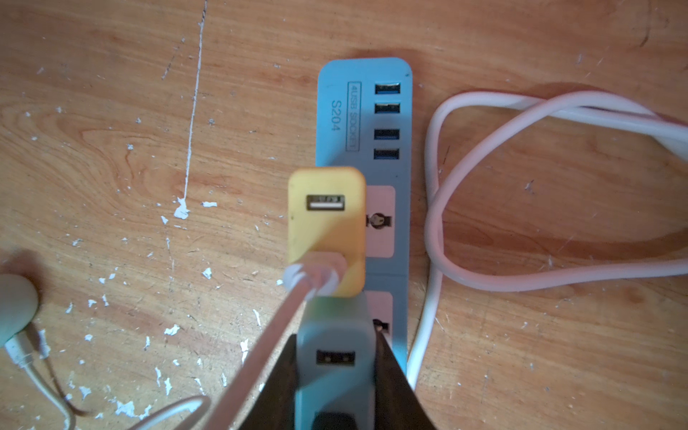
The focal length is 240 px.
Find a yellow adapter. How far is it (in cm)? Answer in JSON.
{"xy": [326, 231], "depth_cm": 8.7}
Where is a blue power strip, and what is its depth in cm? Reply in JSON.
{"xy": [366, 70], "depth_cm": 12.6}
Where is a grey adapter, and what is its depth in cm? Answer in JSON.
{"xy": [334, 387], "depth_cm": 7.9}
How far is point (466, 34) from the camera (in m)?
0.15
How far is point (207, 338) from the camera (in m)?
0.16
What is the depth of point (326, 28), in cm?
16.1
